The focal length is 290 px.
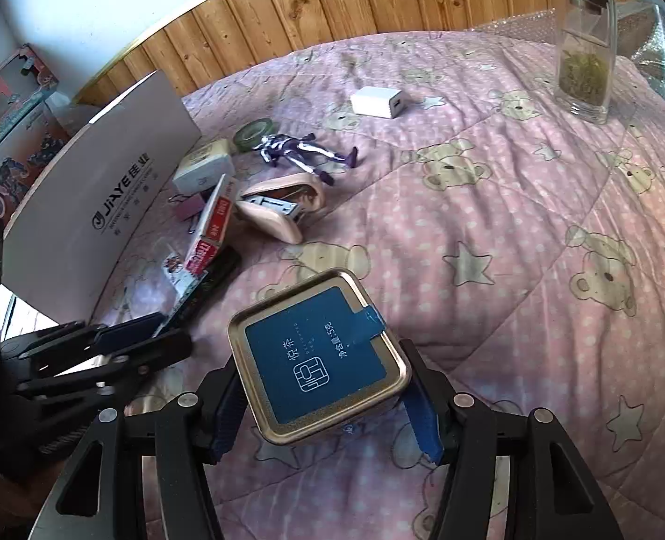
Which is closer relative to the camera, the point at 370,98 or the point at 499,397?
the point at 499,397

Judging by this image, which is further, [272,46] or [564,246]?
[272,46]

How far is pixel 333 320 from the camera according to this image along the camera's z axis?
3.42 inches

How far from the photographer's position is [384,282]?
0.476 ft

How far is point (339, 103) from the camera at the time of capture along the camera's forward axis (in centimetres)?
27.1

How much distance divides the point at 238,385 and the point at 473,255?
12.6 cm

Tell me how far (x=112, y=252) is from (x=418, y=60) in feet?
1.458

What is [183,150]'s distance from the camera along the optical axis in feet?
1.032

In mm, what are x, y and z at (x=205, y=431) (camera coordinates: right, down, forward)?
(-35, 45, 65)

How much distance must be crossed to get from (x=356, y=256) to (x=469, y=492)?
130mm

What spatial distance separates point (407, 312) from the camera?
13.3cm

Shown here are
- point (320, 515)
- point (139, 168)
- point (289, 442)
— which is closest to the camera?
point (289, 442)

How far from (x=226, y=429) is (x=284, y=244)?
12.4 cm

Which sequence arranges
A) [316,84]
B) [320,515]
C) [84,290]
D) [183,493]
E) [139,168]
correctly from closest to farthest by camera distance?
[183,493]
[320,515]
[84,290]
[139,168]
[316,84]

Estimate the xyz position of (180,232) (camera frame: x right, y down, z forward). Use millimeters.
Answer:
(-131, -33, 223)

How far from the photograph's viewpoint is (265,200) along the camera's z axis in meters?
0.180

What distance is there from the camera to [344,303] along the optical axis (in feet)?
0.293

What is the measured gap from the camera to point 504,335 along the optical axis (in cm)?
11.2

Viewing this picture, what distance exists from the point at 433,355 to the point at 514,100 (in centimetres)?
26.4

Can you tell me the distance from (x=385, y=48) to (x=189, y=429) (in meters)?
0.520

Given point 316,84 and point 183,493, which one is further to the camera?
point 316,84

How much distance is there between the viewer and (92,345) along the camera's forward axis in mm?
124

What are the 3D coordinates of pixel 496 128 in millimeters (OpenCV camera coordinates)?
(137, -117, 190)
